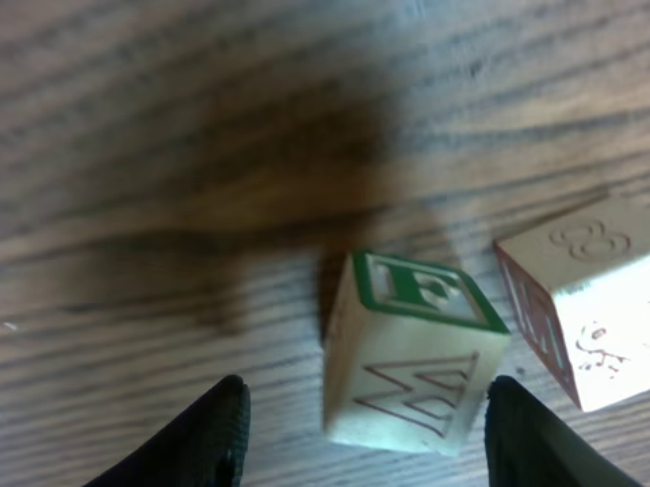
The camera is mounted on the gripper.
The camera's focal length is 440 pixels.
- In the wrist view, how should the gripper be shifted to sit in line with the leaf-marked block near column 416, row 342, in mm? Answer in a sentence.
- Shift it 11 millimeters right and 21 millimeters up.
